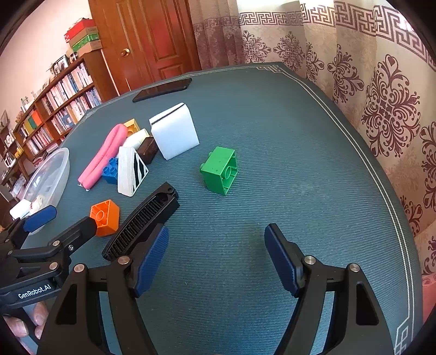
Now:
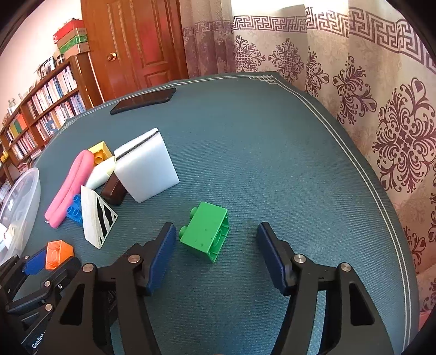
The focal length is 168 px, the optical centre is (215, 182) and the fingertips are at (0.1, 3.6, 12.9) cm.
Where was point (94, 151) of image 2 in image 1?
[127, 125]
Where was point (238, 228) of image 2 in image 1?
[244, 172]
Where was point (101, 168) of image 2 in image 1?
[133, 137]
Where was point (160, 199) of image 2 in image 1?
[184, 156]
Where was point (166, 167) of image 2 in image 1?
[190, 131]
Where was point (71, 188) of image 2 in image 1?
[106, 154]
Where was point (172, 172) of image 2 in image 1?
[194, 136]
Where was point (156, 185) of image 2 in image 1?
[181, 145]
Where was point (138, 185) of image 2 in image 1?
[168, 144]
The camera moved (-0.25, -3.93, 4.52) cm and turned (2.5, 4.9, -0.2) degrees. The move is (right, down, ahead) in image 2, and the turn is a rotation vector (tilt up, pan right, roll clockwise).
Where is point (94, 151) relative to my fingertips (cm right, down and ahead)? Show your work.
Match in image 1: (127, 125)
Lens distortion: too large to triangulate
Depth by eye ≈ 17.3 cm
Right of the camera ≈ -15.7 cm
Down from the camera ≈ -3.9 cm
Offset = (right, down, depth) - fingertips = (-15.7, -3.9, 17.3) - (0.1, 3.6, 12.9) = (-15.8, -7.5, 4.4) cm
If I closed now, would that point be between the fingertips? no
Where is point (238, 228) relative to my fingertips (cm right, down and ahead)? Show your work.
Match in image 1: (244, 172)
Lens distortion: small
Without the rotation = (244, 172) rotated by (-2.5, -4.9, 0.2) degrees = (229, 179)
Disparity in y = 179 - 228 = -49 px
Pixels from centre = 179 - 182 = -3 px
Depth = (focal length · move down - pixels from centre · move ahead) / disparity = (168 · (-3.93) - (-3) · 4.52) / (-49) = (-660.24 - (-13.56)) / (-49) = -646.68 / (-49) = 13.2 cm
Right of the camera ≈ 1.9 cm
Down from the camera ≈ 3.8 cm
Offset = (right, down, depth) - fingertips = (1.9, 3.8, 13.2) - (0.1, 3.6, 12.9) = (1.8, 0.2, 0.3) cm
If I closed now, would that point be between the fingertips? yes
